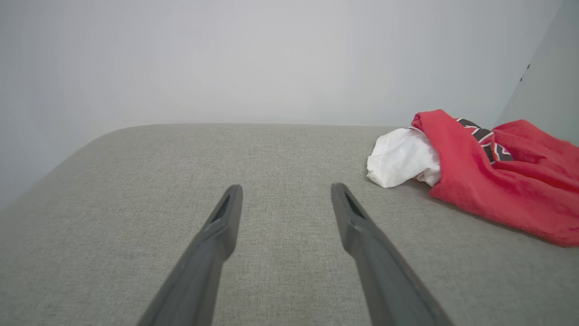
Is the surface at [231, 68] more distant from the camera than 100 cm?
no
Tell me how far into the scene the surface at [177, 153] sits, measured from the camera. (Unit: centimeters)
35.0 cm
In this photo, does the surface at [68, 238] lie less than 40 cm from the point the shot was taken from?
yes
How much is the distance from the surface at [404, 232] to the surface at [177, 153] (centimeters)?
32.7 cm
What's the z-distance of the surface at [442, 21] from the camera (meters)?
0.492 m
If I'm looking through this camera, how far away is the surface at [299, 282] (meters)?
0.187 m
